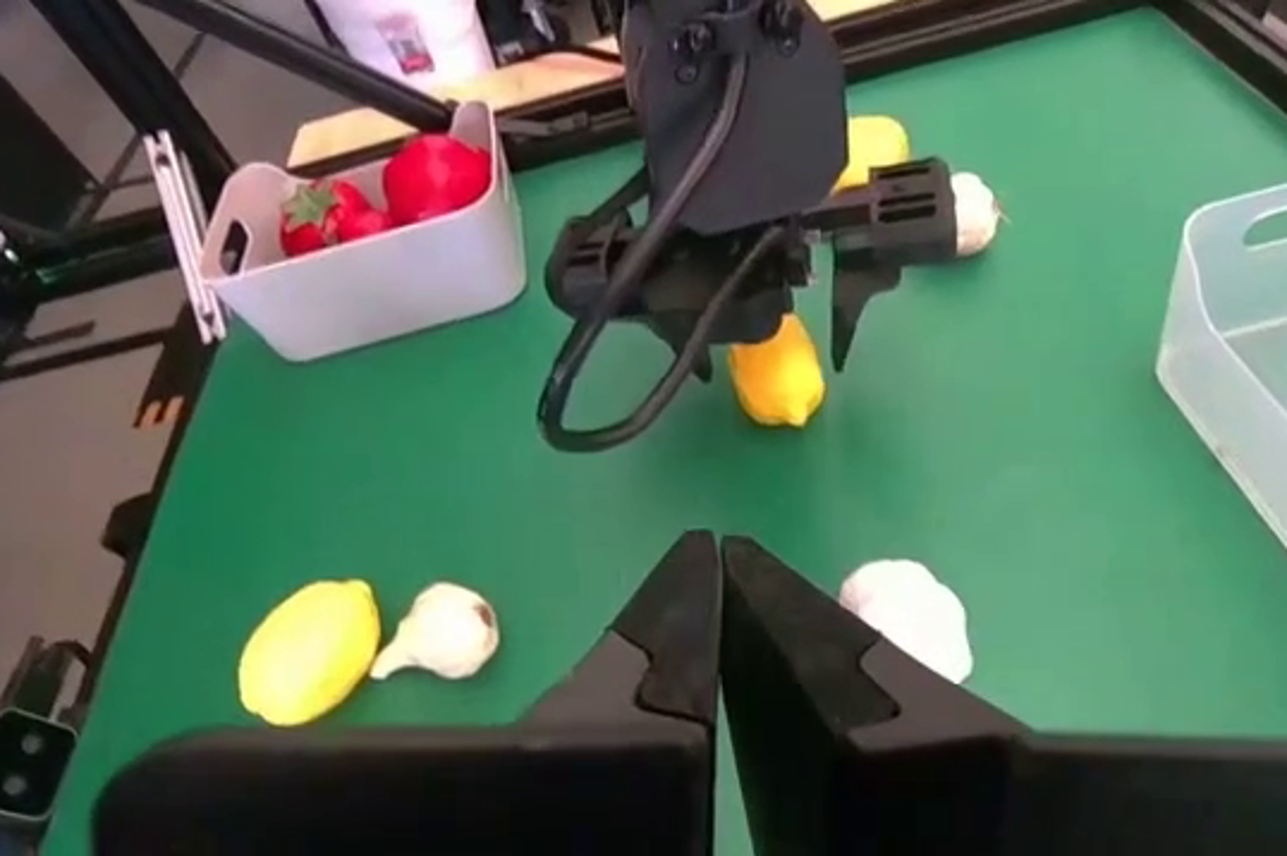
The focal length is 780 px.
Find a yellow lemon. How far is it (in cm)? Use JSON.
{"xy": [874, 135], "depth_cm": 46.6}
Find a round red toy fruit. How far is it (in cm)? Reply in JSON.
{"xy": [438, 170], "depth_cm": 45.4}
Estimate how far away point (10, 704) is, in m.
0.359
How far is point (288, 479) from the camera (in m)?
0.463
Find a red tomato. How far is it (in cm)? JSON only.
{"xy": [326, 202], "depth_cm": 51.7}
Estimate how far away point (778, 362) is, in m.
0.386
